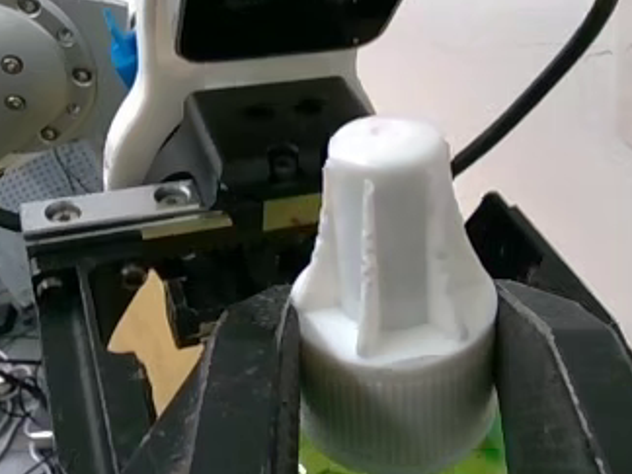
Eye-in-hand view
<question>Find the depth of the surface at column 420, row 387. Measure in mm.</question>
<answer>roughly 87 millimeters</answer>
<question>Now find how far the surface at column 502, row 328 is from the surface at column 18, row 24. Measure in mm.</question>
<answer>roughly 162 millimeters</answer>
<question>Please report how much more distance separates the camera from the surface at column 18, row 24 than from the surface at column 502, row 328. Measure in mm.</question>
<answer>roughly 110 millimeters</answer>
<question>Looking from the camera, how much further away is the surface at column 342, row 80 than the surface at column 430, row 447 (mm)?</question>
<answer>roughly 68 millimeters</answer>
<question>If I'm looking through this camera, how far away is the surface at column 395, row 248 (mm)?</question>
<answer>roughly 86 millimeters</answer>
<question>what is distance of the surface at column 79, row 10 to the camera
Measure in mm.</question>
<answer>roughly 204 millimeters</answer>
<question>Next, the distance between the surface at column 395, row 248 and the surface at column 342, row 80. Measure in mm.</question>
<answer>roughly 83 millimeters</answer>
